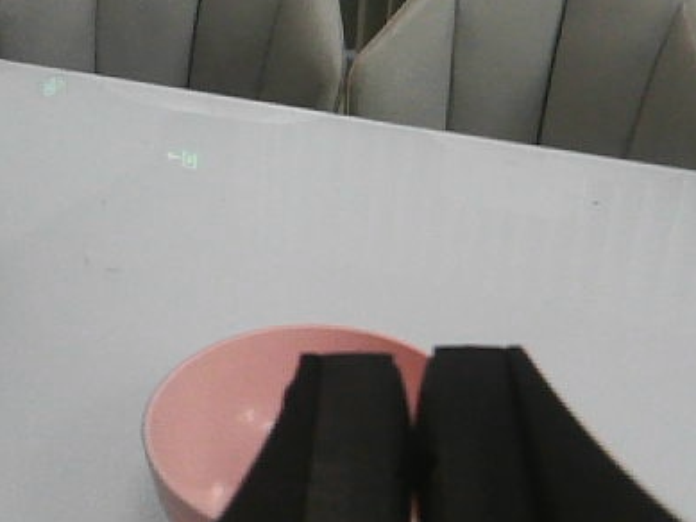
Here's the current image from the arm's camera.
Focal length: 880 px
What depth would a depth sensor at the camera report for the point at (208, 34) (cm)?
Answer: roughly 122.4 cm
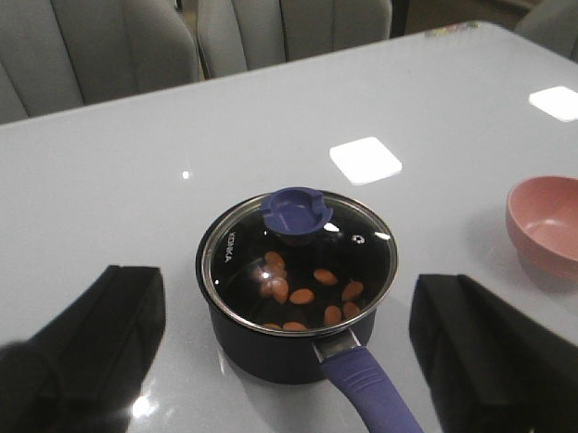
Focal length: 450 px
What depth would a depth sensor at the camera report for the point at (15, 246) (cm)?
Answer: roughly 54.1 cm
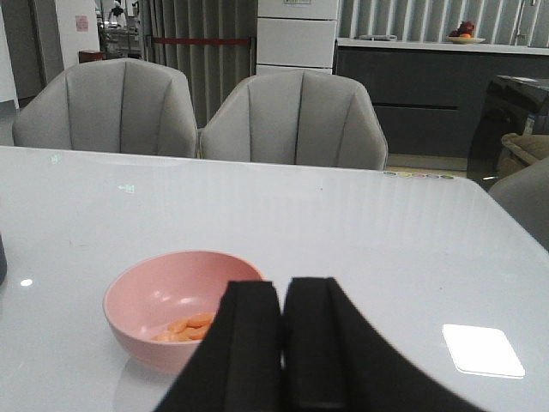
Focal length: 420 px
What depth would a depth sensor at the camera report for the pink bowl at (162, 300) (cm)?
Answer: roughly 40.0 cm
